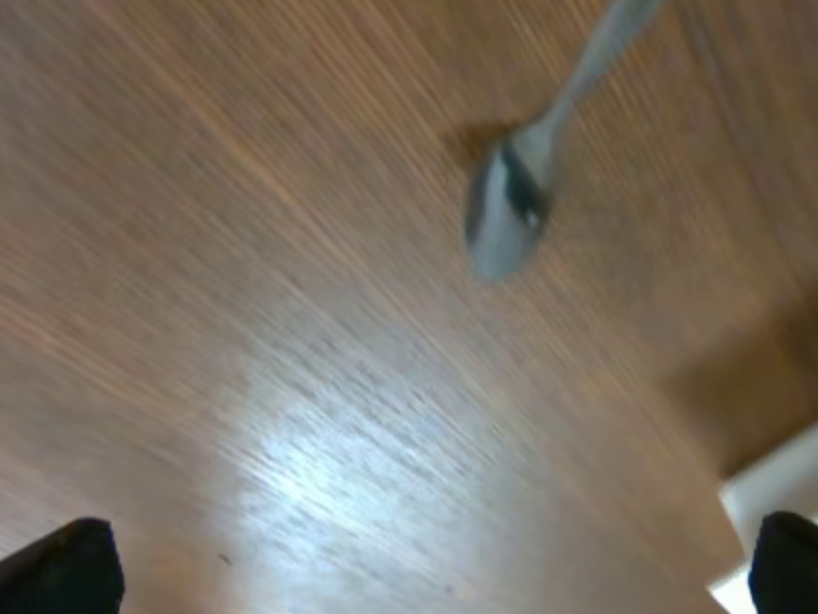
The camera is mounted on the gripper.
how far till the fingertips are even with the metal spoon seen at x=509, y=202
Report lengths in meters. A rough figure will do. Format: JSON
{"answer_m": 0.10}
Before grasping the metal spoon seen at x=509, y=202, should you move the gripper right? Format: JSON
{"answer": true}
